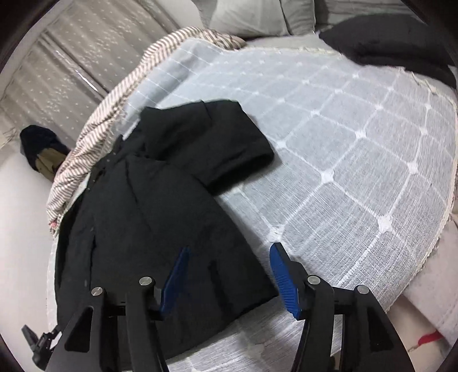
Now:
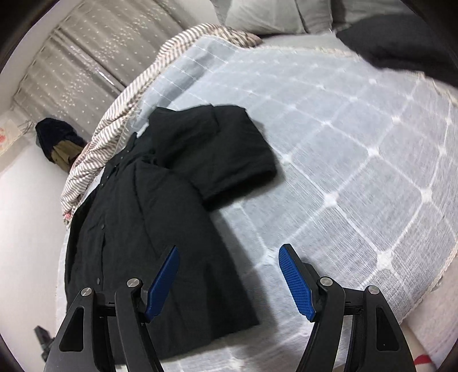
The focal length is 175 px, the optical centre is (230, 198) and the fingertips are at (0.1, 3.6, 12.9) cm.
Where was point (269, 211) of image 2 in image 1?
[269, 192]
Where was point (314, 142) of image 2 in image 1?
[305, 129]
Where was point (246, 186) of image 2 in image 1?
[244, 171]
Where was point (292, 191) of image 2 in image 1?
[290, 172]
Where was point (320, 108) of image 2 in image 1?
[308, 100]
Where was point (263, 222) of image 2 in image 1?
[265, 202]
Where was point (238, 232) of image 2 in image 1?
[241, 214]
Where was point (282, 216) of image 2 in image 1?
[283, 195]
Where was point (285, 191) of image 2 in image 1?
[283, 172]
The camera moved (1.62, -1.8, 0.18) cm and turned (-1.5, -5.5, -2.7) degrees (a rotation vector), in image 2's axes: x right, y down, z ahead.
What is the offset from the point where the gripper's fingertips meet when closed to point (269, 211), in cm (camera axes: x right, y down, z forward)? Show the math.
Same point in image 1: (269, 192)
Lens distortion: small
Corrected for the turn = (269, 192) rotated by (1.5, 5.5, 2.7) degrees = (287, 189)
Parallax in y = 189 − 211 = -22 px
Pixels from centre = 189 − 198 = -9 px
Depth = (focal length × move down − pixels from centre × move ahead) ÷ parallax = (175 × (-1.8) − (-9) × 0.18) ÷ (-22) = (-315 − (-1.62)) ÷ (-22) = -313.38 ÷ (-22) = 14.2 cm
Right of the camera = (x − centre x) × depth ÷ focal length = (269 − 230) × 14.2 ÷ 175 = 3.2 cm
Down from the camera = (y − centre y) × depth ÷ focal length = (211 − 198) × 14.2 ÷ 175 = 1.1 cm
From the fingertips = (right, down, depth) − fingertips = (3.2, 1.1, 14.2) − (0.1, 3.6, 12.9) = (3.1, -2.5, 1.3) cm
If I closed now, would that point be between the fingertips? no
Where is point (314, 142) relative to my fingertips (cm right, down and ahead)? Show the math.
Same point in image 1: (305, 129)
Lens distortion: too large to triangulate
Depth by eye ≈ 15.1 cm
Right of the camera ≈ 8.2 cm
Down from the camera ≈ -5.5 cm
From the fingertips = (right, down, depth) − fingertips = (8.2, -5.5, 15.1) − (0.1, 3.6, 12.9) = (8.1, -9.1, 2.2) cm
If I closed now, would that point be between the fingertips? no
